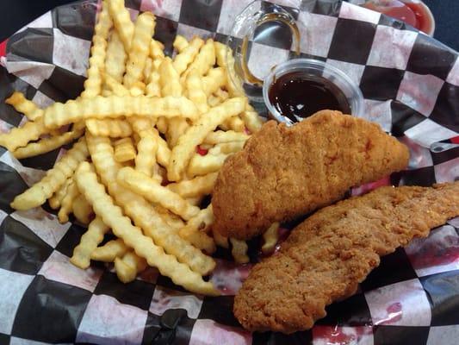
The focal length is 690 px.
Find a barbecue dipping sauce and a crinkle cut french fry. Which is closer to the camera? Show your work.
Barbecue dipping sauce: at (306, 96), depth ≈ 45.1 cm
Crinkle cut french fry: at (118, 109), depth ≈ 38.7 cm
Comparison: 38.7 < 45.1
Answer: crinkle cut french fry
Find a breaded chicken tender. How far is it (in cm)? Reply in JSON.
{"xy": [300, 171], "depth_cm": 37.7}
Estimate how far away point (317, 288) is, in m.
0.34
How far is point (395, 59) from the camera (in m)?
0.46
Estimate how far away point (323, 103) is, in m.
0.45
